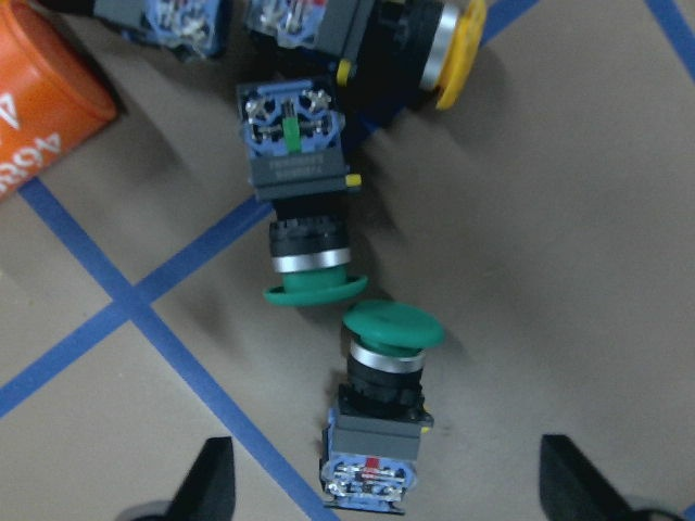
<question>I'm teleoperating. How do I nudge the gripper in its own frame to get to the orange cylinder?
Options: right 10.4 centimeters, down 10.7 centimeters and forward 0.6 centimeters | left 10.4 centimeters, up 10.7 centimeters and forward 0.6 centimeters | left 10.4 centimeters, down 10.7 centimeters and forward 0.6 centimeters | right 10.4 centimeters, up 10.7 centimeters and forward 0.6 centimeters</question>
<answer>left 10.4 centimeters, up 10.7 centimeters and forward 0.6 centimeters</answer>
